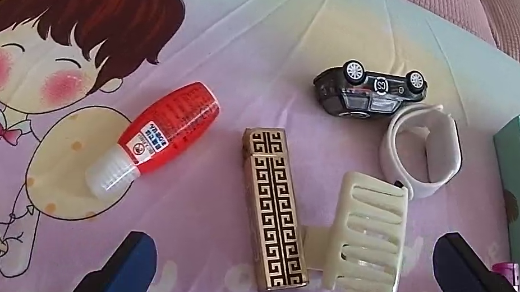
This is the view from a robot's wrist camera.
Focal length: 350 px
- Which side edge of the image is the cartoon-print cloth at (14, 51) not close to, right or left?
1. right
2. left
- 1.
- Where should a highlight box go to cover the red glue bottle at (170, 124), right or left?
1. right
2. left
- 2.
